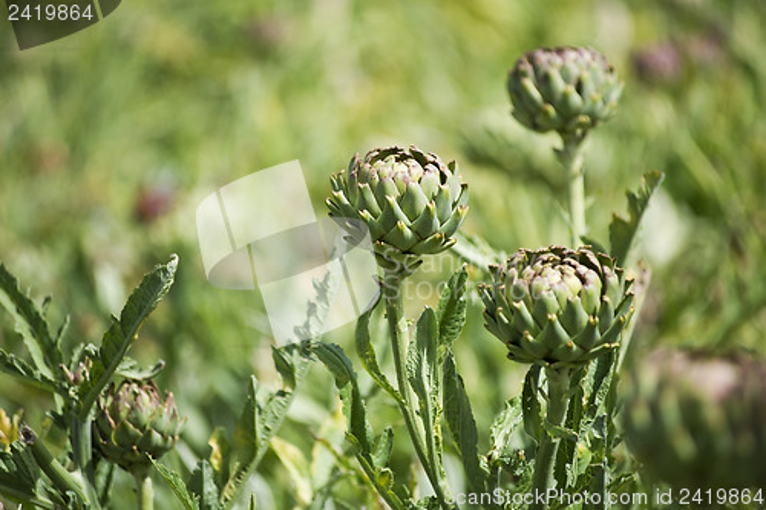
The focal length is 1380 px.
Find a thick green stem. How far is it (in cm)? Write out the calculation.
Position in the image: (402, 379)
Edge pixels: (386, 271), (445, 507)
Span in pixels = √((445 − 386)² + (507 − 271)²) = 243 px
True span ≈ 16.8 cm
Distance = focal length × true span / span in pixels = 1380 × 16.8 / 243 = 95.4 cm
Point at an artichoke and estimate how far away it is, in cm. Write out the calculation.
Position in the image: (556, 305)
Edge pixels: (484, 305), (631, 304)
Span in pixels = √((631 − 484)² + (305 − 304)²) = 147 px
True span ≈ 9.5 cm
Distance = focal length × true span / span in pixels = 1380 × 9.5 / 147 = 89.2 cm
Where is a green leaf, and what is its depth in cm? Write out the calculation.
Position in the image: (126, 331)
Edge pixels: (80, 418), (173, 256)
Span in pixels = √((173 − 80)² + (418 − 256)²) = 187 px
True span ≈ 12.5 cm
Distance = focal length × true span / span in pixels = 1380 × 12.5 / 187 = 92.2 cm
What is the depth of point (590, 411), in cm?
92.0
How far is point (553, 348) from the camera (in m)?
0.876
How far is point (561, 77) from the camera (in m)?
1.184
